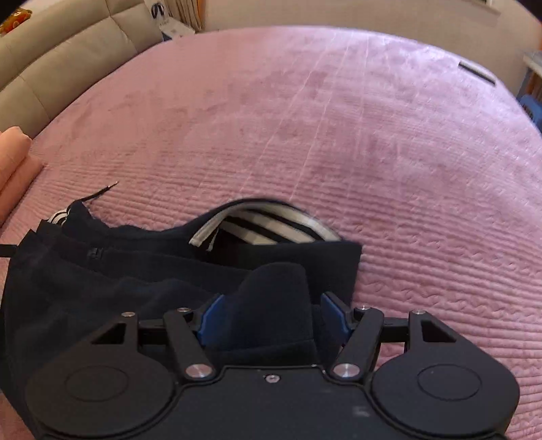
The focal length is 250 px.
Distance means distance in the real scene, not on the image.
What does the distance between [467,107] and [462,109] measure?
0.087 ft

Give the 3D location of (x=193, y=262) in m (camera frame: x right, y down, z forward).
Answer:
(-0.062, 0.022, 0.187)

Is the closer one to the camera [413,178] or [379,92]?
[413,178]

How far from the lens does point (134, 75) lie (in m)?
0.738

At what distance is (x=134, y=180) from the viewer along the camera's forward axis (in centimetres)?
34.6

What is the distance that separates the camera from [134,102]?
21.66 inches

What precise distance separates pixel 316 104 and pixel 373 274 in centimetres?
32.6

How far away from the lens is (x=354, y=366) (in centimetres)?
5.6

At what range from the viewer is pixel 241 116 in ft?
1.319

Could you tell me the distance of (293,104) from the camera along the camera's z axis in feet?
1.334

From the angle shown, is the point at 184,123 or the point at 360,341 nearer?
the point at 360,341

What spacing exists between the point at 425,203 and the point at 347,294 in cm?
17.9

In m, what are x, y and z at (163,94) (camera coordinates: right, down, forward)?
(-0.285, -0.363, 0.531)

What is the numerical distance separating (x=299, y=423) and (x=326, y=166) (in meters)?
0.306

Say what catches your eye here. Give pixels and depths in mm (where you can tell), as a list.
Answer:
- zipper [96,251]
- peach pillow [13,158]
- pink quilted bedspread [372,135]: 339 mm
- grey padded headboard [50,61]

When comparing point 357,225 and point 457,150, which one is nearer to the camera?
point 357,225

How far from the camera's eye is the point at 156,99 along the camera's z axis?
0.525m

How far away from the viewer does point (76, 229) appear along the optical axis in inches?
8.31
